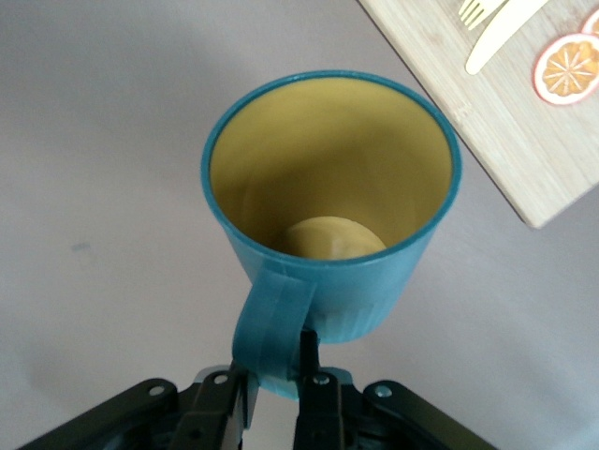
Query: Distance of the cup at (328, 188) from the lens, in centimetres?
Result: 18.6
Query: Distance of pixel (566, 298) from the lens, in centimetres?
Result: 40.4
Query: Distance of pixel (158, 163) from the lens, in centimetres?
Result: 35.3
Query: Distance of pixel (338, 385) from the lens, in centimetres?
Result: 11.6
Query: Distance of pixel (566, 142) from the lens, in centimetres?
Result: 34.1
